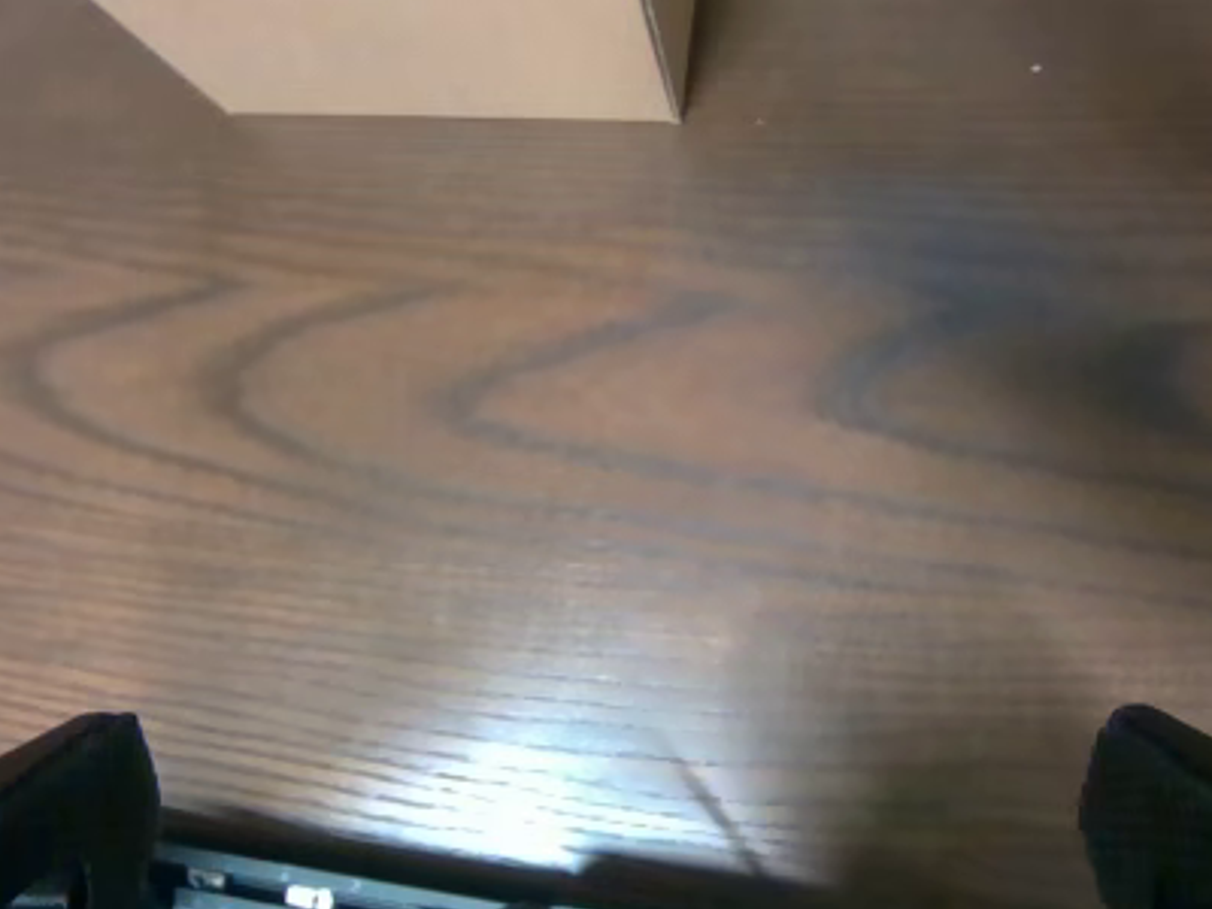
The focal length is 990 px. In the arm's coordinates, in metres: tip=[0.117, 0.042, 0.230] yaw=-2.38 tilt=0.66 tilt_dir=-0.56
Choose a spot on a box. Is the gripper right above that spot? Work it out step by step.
Box: pixel (334, 1)
Going straight down, the gripper lands at: (751, 676)
Gap right in the image ≈ -0.120 m
Gap up in the image ≈ 0.207 m
Image right, in the arm's axes = (cos(yaw), sin(yaw)) = (cos(-2.38), sin(-2.38)) = (-0.724, -0.690)
Image up, in the arm's axes = (-sin(yaw), cos(yaw)) = (0.690, -0.724)
Move = gap right × image right + gap up × image up = -0.120 × (-0.724, -0.690) + 0.207 × (0.690, -0.724) = (0.230, -0.067) m
New position = tip + move = (0.117, 0.042) + (0.230, -0.067) = (0.347, -0.025) m
Length of the move = √(0.230² + (-0.067)²) = 0.240 m
Lined up (within 0.02 m)? 0.240 ≥ 0.02, so no
